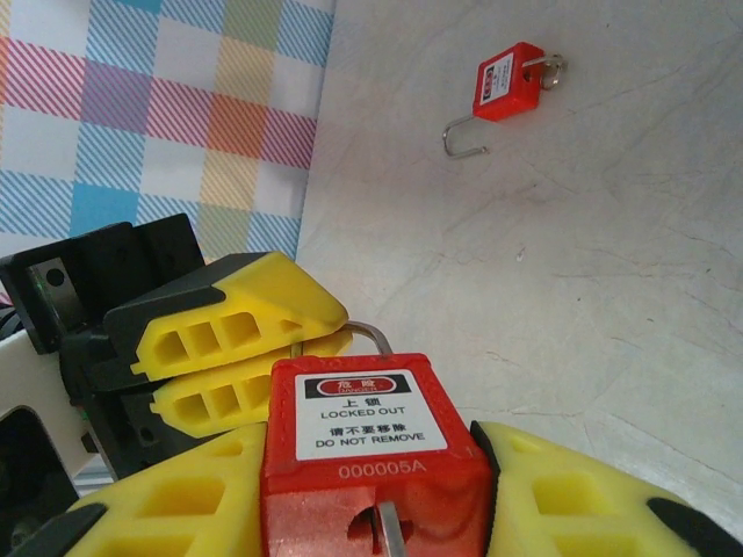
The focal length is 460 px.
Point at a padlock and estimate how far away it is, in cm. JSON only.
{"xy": [375, 464], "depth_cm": 7.6}
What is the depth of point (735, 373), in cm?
18.5
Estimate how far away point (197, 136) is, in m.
0.718
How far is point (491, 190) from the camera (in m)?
0.335
